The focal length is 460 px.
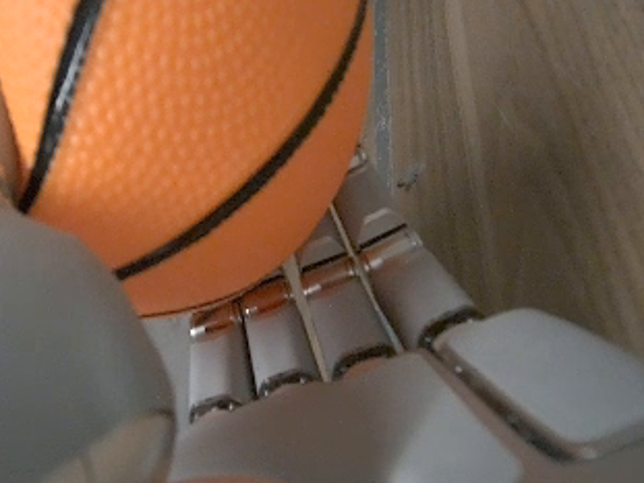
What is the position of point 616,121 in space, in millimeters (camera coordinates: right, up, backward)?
(100, 38, -193)

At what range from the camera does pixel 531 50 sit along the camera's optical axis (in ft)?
0.818

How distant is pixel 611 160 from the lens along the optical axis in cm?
18.8

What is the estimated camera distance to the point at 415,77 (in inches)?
13.96

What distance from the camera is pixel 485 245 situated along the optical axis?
0.231 metres

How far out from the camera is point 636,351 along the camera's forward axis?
0.515ft

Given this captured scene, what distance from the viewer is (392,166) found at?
0.342 meters

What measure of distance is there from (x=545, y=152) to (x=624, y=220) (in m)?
0.051

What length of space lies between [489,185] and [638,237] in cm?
7.9

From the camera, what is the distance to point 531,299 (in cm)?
19.7

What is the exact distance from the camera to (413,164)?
316mm

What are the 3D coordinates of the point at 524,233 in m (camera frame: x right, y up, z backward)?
(0.080, 0.002, -0.212)

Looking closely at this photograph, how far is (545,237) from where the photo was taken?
202 mm

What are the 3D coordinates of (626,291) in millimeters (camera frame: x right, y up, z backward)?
(91, -15, -166)

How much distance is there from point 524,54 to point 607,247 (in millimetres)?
112
